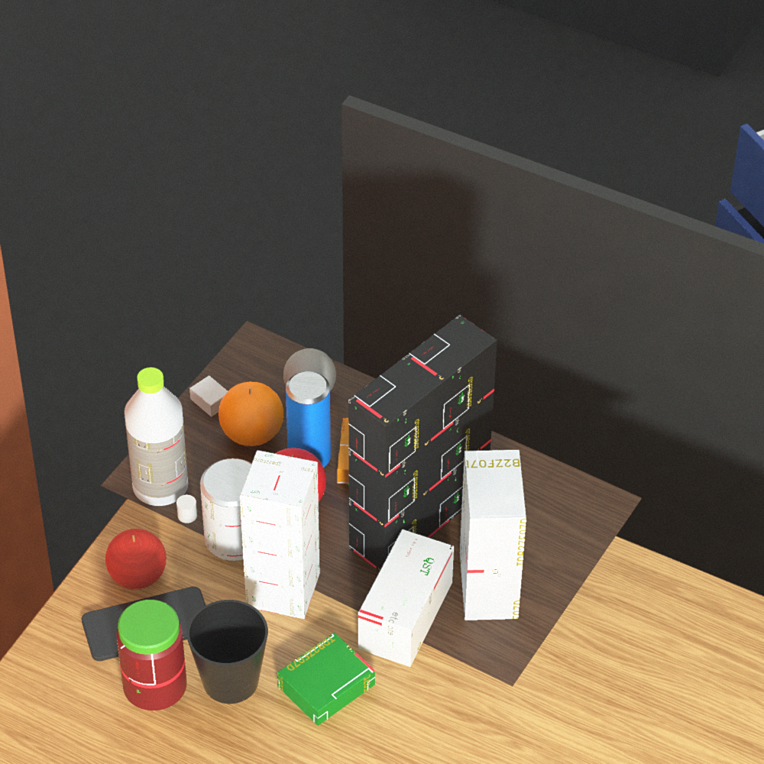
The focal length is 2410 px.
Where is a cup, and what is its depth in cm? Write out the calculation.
Position in the image: (228, 649)
Edge pixels: (213, 699), (233, 600)
Apparent size = sqrt((233 - 213)^2 + (699 - 600)^2) = 101 px
Actual size ≈ 11.6 cm
Distance = focal length * actual size / apparent size = 2410 * 11.6 / 101 = 276.8 cm
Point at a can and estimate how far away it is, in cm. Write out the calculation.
Position in the image: (224, 507)
Edge pixels: (218, 557), (227, 459)
Apparent size = sqrt((227 - 218)^2 + (557 - 459)^2) = 98 px
Actual size ≈ 12.2 cm
Distance = focal length * actual size / apparent size = 2410 * 12.2 / 98 = 300.0 cm
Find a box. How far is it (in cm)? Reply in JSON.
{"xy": [280, 533], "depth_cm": 272.0}
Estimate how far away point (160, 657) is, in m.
2.665
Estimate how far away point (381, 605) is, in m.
2.755
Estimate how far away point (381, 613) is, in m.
2.747
